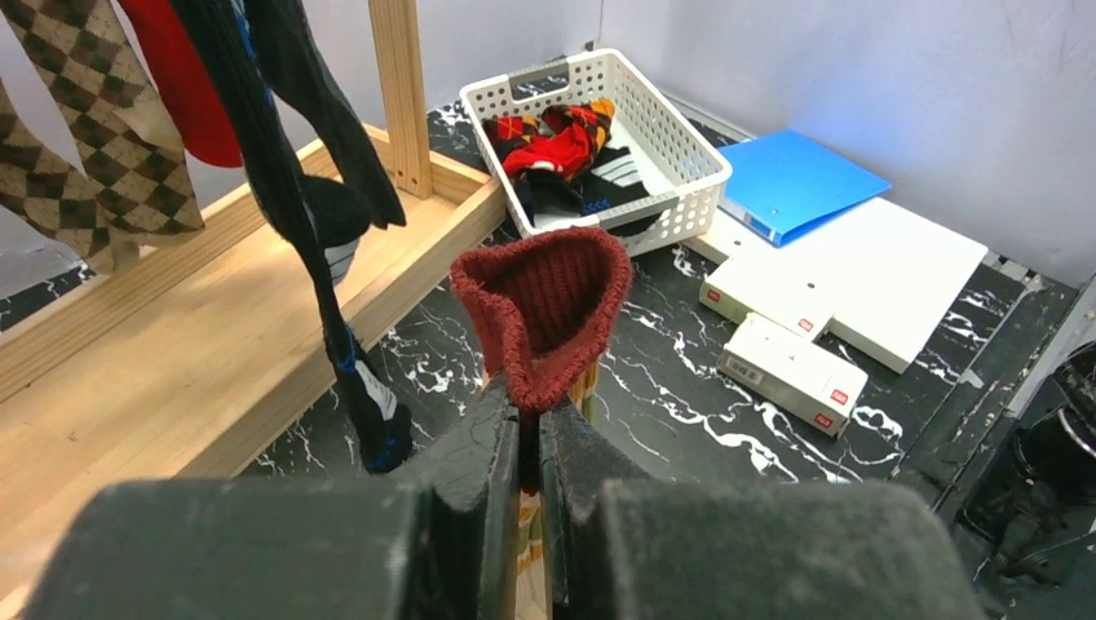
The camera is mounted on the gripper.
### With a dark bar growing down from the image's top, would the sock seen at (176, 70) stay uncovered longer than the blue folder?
no

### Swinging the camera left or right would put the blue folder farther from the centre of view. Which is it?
left

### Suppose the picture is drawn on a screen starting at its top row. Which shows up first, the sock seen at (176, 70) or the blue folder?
the sock

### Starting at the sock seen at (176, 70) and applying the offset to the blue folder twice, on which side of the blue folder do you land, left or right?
right

